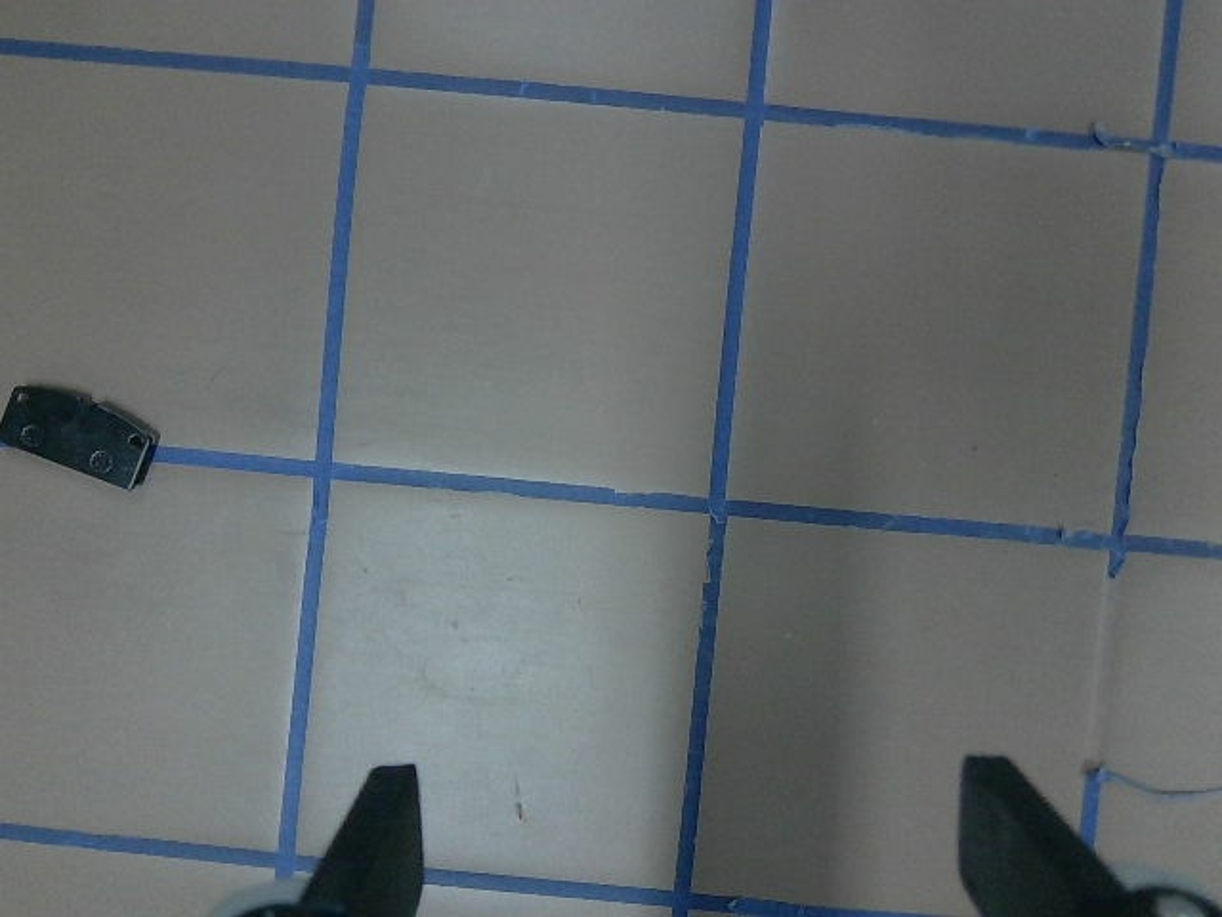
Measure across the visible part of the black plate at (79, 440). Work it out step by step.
True span ≈ 4.3 cm
Edge pixels: (67, 467), (91, 399)
Span in the image = √((91 - 67)² + (467 - 399)²) = 72 px
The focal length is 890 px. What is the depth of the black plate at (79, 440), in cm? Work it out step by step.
Distance from the camera = focal length × true span / span in the image = 890 × 4.3 / 72 = 53.2 cm
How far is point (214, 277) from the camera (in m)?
0.536
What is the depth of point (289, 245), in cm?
53.5
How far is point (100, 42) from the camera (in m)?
0.535
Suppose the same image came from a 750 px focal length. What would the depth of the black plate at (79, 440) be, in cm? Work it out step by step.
Distance from the camera = focal length × true span / span in the image = 750 × 4.3 / 72 = 44.8 cm
